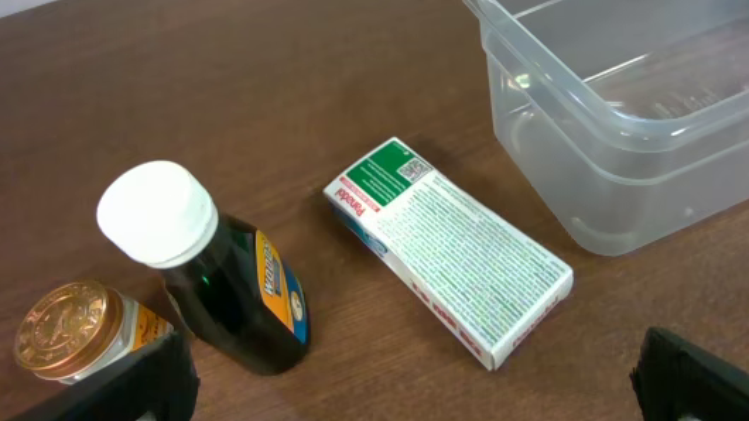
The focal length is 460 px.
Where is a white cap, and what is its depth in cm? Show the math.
Location: (156, 205)
Opposite edges: (120, 176), (197, 253)
Apparent span = sqrt((197 - 120)^2 + (253 - 176)^2) = 109 px
Real span ≈ 3.5 cm
Depth = focal length * real span / apparent span = 460 * 3.5 / 109 = 14.8 cm
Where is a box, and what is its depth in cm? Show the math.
Location: (485, 277)
Opposite edges: (406, 283), (483, 206)
Apparent span = sqrt((483 - 406)^2 + (283 - 206)^2) = 109 px
Real span ≈ 5.1 cm
Depth = focal length * real span / apparent span = 460 * 5.1 / 109 = 21.5 cm
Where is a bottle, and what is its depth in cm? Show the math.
Location: (235, 290)
Opposite edges: (173, 301), (254, 227)
Apparent span = sqrt((254 - 173)^2 + (301 - 227)^2) = 110 px
Real span ≈ 4.1 cm
Depth = focal length * real span / apparent span = 460 * 4.1 / 110 = 17.1 cm
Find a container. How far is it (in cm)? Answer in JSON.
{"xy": [680, 74], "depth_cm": 29.1}
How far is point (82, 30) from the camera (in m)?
0.449
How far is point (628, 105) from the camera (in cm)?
28.2
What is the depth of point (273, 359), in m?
0.197
